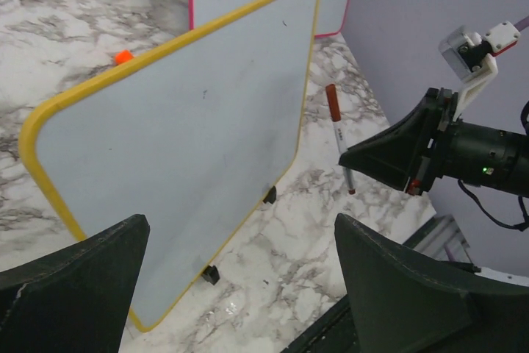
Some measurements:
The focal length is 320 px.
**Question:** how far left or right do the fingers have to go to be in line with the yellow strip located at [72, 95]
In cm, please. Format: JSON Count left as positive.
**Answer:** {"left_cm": 8.7}

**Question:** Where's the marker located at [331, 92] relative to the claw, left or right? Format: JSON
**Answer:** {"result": "right"}

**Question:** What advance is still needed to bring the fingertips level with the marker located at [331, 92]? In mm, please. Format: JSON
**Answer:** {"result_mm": 220}

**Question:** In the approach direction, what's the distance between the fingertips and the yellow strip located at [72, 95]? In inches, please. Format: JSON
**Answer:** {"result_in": 2.3}

